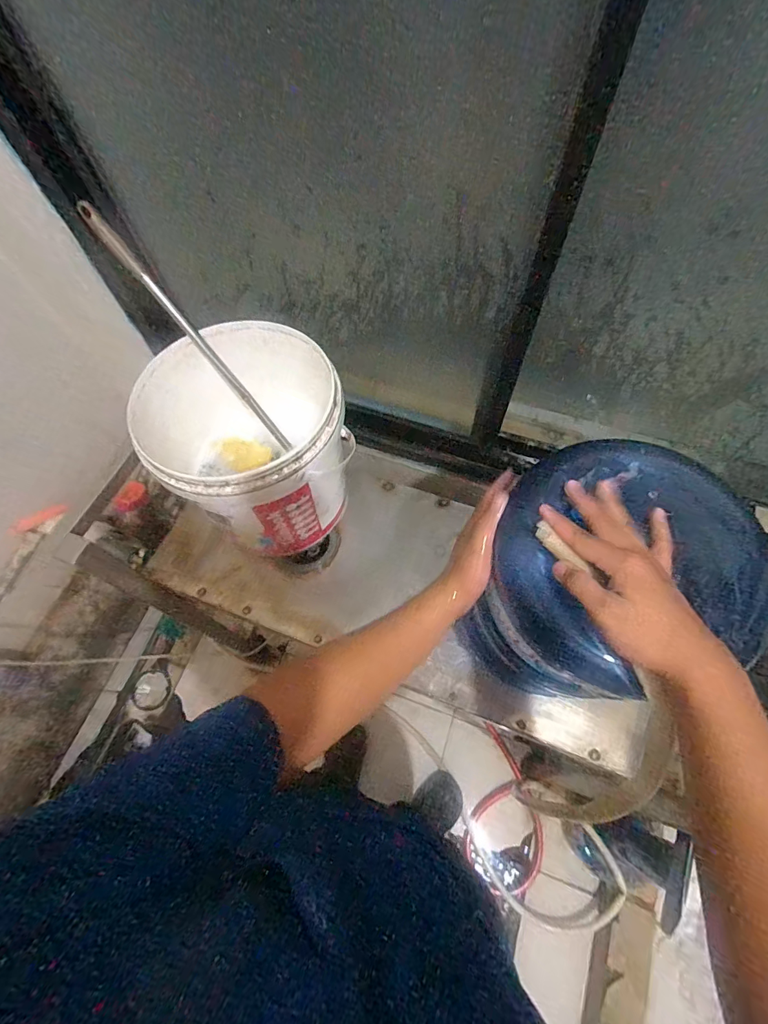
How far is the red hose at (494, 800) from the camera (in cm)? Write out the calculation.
Endpoints: (504, 741), (504, 894)
Physical size ≈ 43.9 cm
Size in pixels = 894 − 741 = 153 px
Focal length ≈ 430 px
Depth = focal length × physical size / size in pixels = 430 × 43.9 / 153 = 123.4 cm
